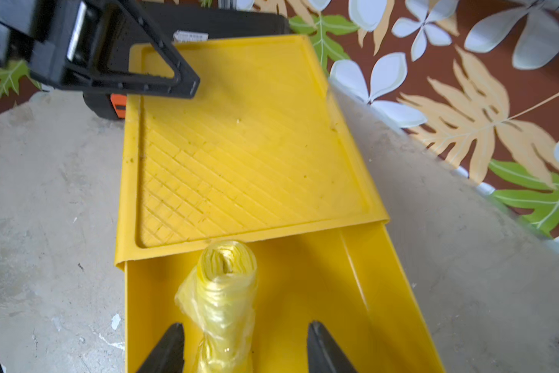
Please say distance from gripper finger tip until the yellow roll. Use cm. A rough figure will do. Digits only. 4
